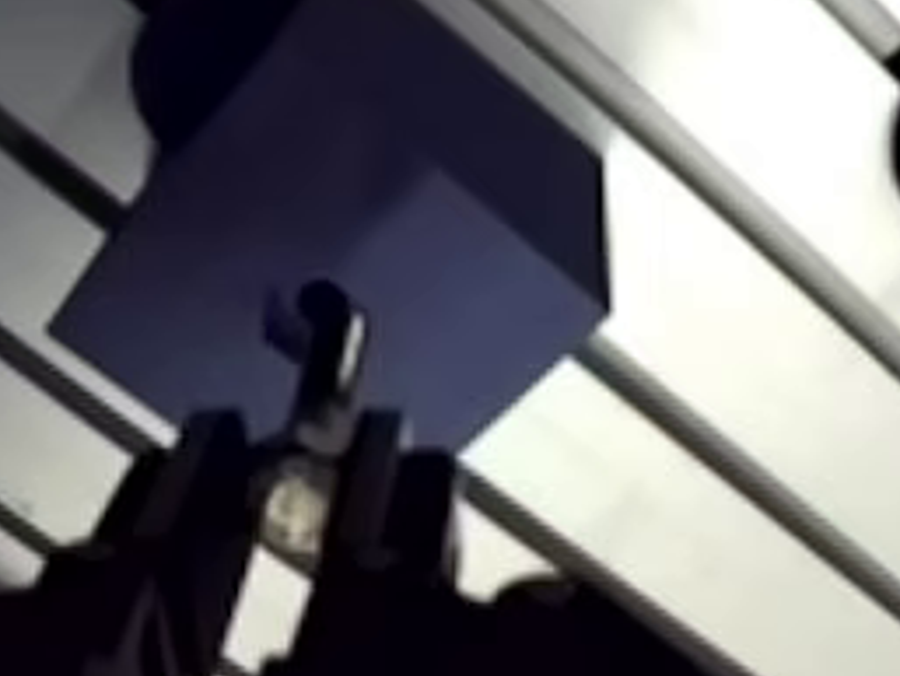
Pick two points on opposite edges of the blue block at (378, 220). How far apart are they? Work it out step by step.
True size ≈ 8.0 cm
Opposite edges: (163, 154), (608, 291)
Size in pixels = √((608 - 163)² + (291 - 154)²) = 466 px
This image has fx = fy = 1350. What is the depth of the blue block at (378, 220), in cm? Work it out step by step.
Depth = focal length × true size / size in pixels = 1350 × 8.0 / 466 = 23.2 cm
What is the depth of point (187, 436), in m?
0.166
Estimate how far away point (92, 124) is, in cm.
29.2
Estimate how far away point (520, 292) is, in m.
0.231
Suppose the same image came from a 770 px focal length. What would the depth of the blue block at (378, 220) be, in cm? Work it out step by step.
Depth = focal length × true size / size in pixels = 770 × 8.0 / 466 = 13.2 cm
